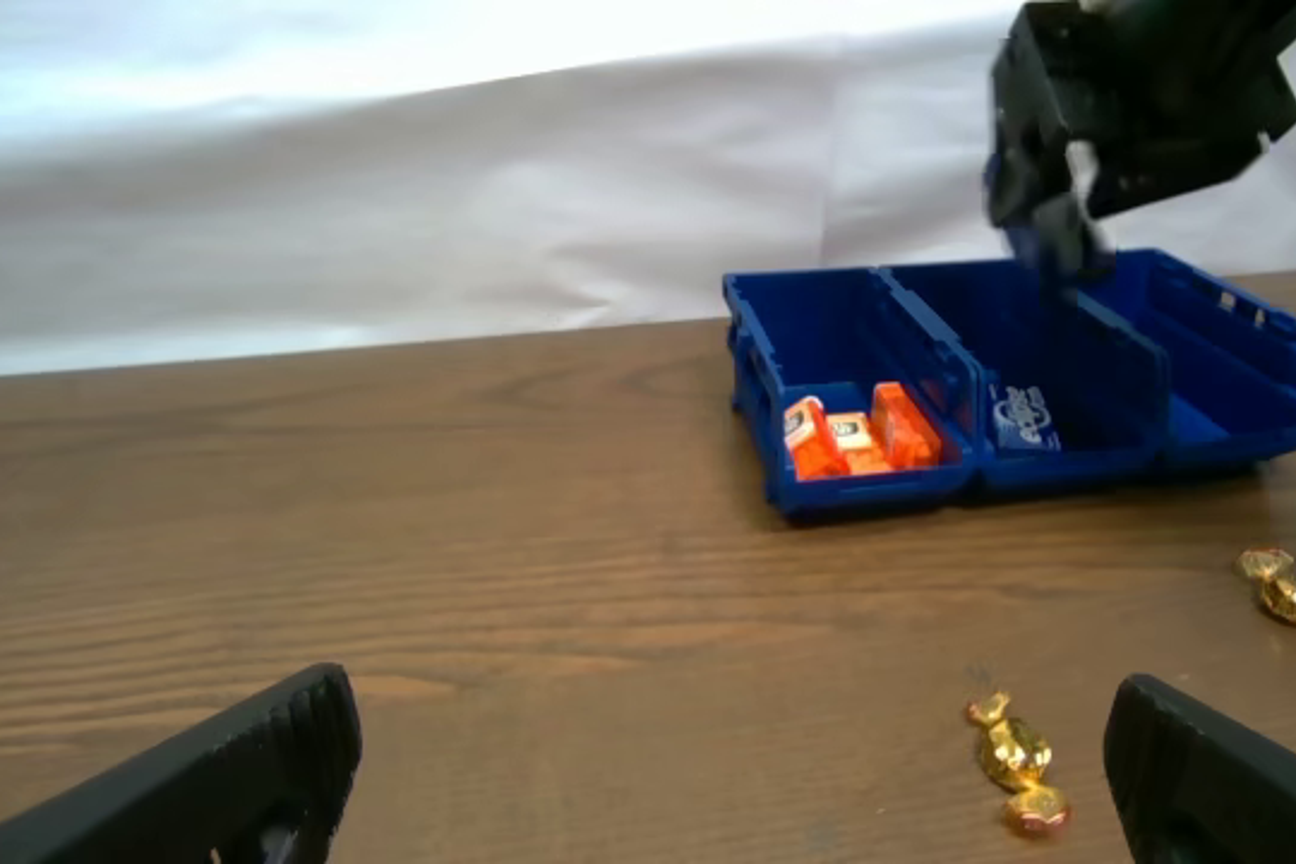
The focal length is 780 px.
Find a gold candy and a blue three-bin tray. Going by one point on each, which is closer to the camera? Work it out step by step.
Gold candy: pixel (1016, 752), depth ≈ 27.4 cm
Blue three-bin tray: pixel (1134, 351), depth ≈ 40.0 cm
Depths: 27.4 < 40.0
Closer to the camera: gold candy
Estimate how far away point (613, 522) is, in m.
0.407
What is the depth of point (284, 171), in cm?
51.9
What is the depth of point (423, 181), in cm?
53.5
